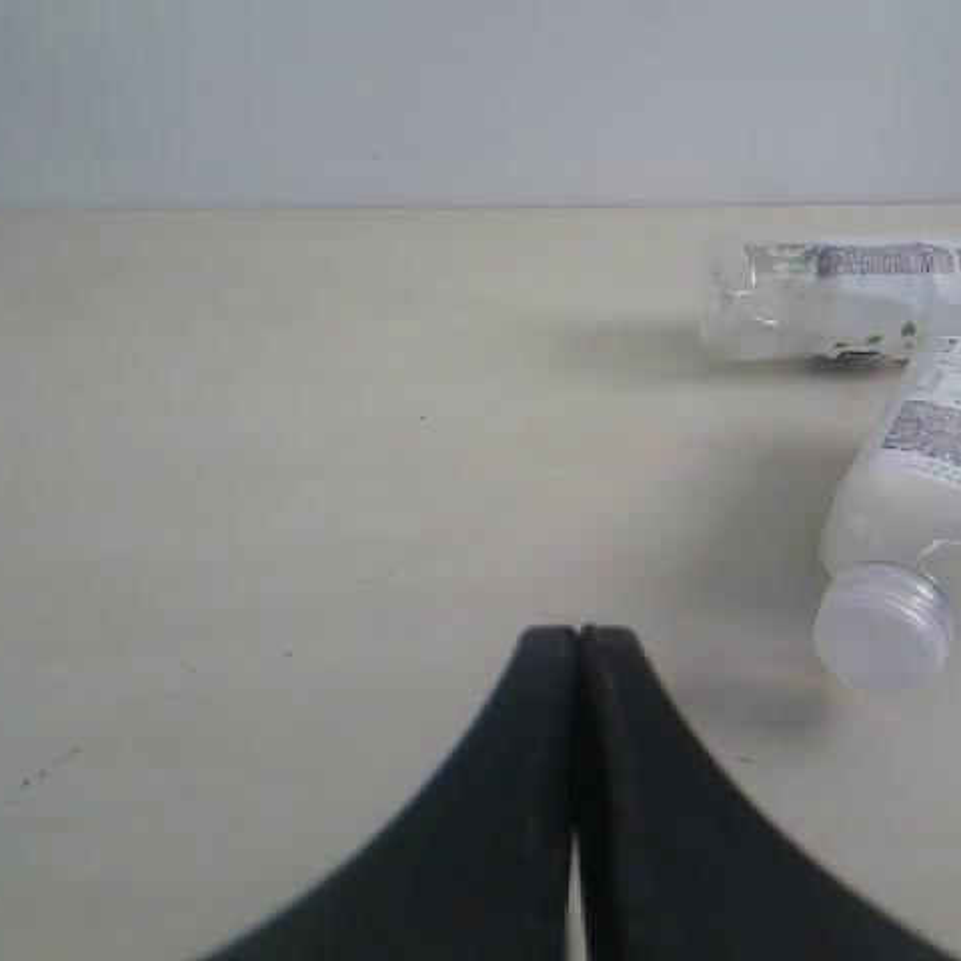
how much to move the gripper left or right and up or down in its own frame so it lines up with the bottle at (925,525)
right by 0.114 meters, down by 0.071 meters
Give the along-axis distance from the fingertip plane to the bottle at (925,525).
0.196 meters
